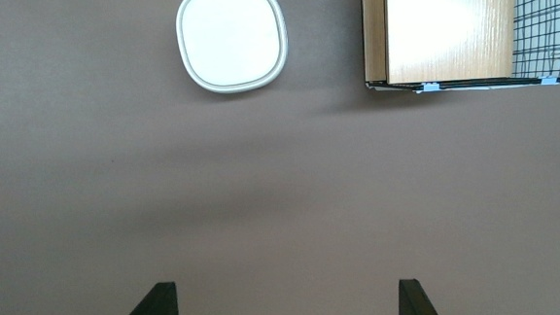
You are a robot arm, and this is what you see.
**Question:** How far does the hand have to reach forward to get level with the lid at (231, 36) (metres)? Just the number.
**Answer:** 0.323

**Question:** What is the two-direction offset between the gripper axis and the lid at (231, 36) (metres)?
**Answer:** 0.094 left; 0.150 up

